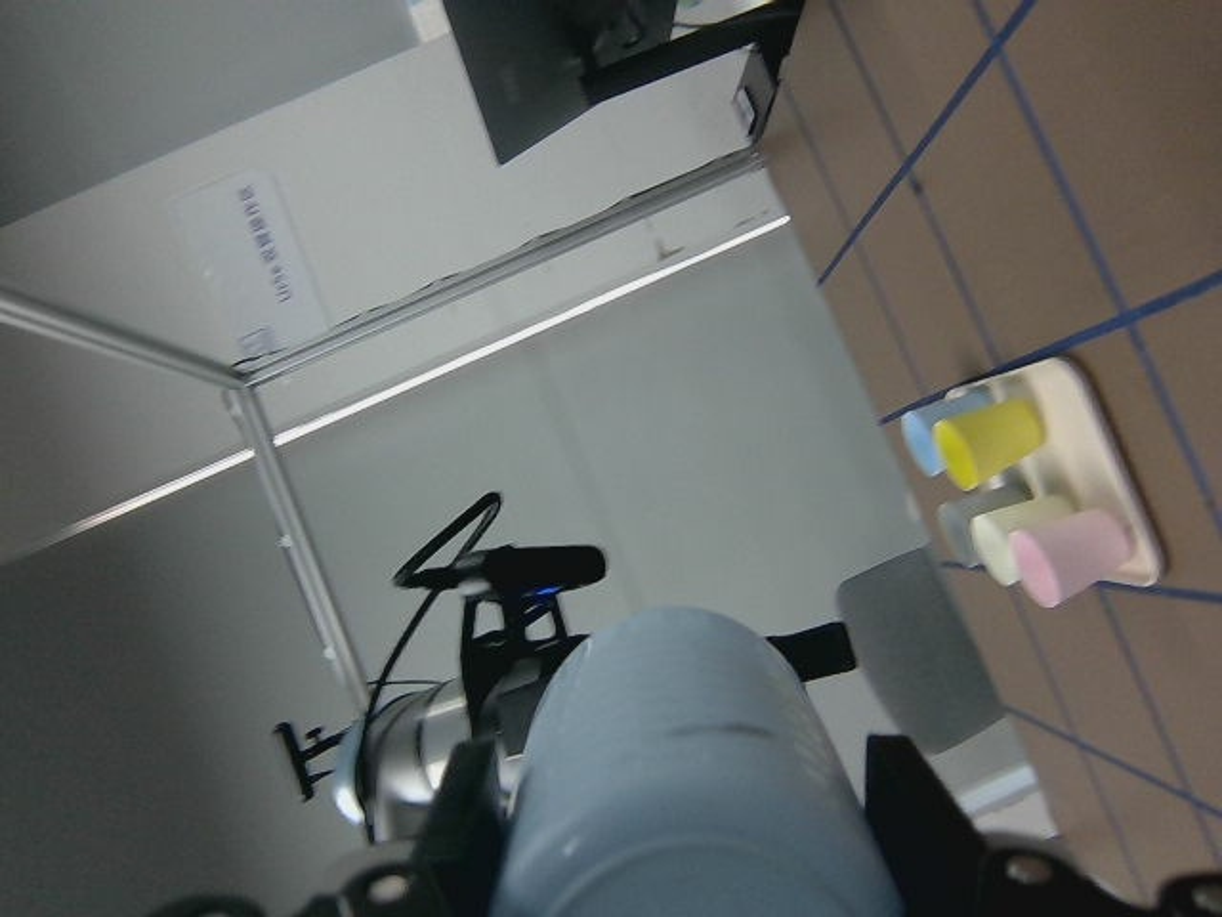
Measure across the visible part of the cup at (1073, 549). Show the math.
Physical size ≈ 6.6 cm
Edges: (1062, 518), (1086, 587)
Size in the image = √((1086 − 1062)² + (587 − 518)²) = 73 px
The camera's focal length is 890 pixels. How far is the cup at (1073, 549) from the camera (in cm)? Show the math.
Distance = focal length × physical size / size in the image = 890 × 6.6 / 73 = 80.5 cm
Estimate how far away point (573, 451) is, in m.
2.542
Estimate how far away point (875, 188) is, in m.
1.038
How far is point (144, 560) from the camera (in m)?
2.543
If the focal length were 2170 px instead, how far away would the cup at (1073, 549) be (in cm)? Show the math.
Distance = focal length × physical size / size in the image = 2170 × 6.6 / 73 = 196.2 cm
